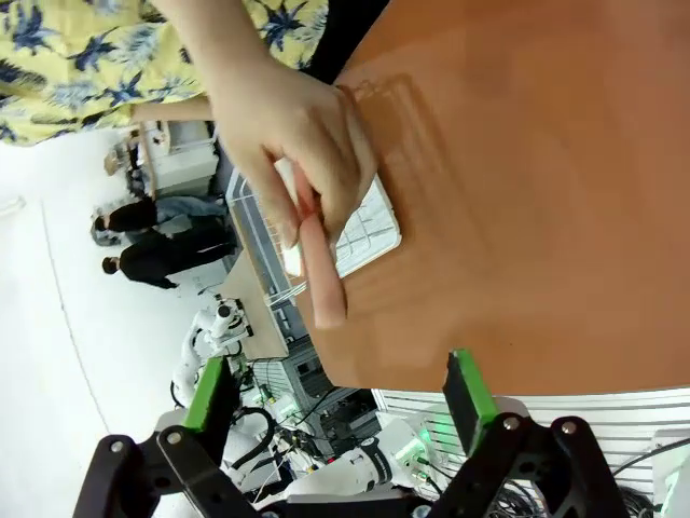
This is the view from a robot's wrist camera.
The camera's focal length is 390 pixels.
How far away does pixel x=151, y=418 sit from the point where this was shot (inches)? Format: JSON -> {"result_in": 164.9}
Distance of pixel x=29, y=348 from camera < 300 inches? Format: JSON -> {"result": true}
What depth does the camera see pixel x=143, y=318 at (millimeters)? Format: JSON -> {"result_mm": 4437}
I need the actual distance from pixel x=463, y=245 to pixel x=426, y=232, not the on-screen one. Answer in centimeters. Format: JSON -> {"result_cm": 7.4}
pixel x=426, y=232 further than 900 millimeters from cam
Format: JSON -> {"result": false}
